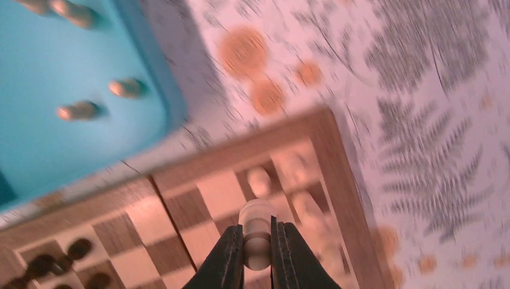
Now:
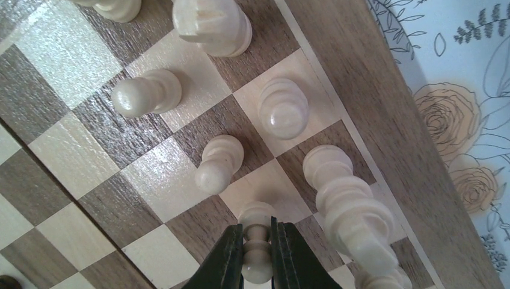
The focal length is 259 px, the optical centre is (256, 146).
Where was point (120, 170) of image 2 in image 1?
hidden
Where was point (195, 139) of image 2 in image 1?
hidden
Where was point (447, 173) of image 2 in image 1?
[381, 274]
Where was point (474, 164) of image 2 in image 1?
[393, 266]
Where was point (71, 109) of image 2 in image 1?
[213, 219]
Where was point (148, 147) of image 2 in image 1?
hidden
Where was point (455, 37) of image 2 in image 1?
[391, 208]
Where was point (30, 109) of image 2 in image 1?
[191, 215]
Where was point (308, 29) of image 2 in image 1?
[335, 207]
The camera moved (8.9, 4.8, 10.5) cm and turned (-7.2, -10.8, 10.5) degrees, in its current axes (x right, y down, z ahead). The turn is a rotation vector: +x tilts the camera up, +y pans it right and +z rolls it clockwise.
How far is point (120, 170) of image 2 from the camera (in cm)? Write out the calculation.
In image 1: hidden, so can't triangulate
Depth ≈ 11.1 cm
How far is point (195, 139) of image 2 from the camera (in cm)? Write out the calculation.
In image 1: hidden, so can't triangulate
Depth ≈ 10.4 cm
